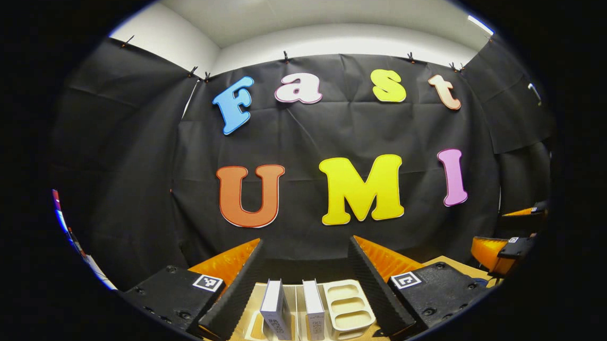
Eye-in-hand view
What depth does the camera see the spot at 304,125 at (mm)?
Approximately 684 mm.
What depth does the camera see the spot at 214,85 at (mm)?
Approximately 788 mm.
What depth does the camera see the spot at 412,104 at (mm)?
Approximately 651 mm.
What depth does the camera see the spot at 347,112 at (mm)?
Approximately 684 mm.
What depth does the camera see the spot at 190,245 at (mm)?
Approximately 627 mm.
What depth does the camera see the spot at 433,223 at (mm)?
Approximately 540 mm.
